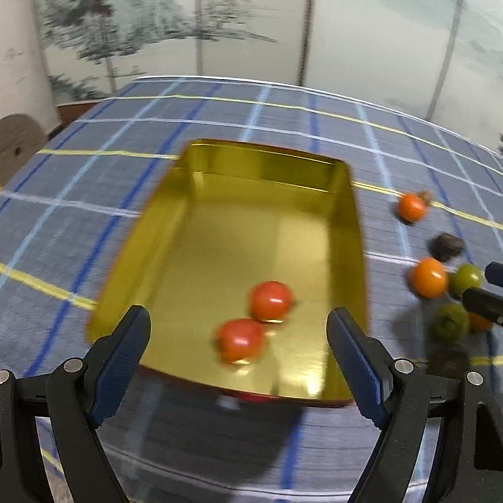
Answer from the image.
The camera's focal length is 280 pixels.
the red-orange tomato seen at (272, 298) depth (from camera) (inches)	7.5
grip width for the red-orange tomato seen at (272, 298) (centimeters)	3.1
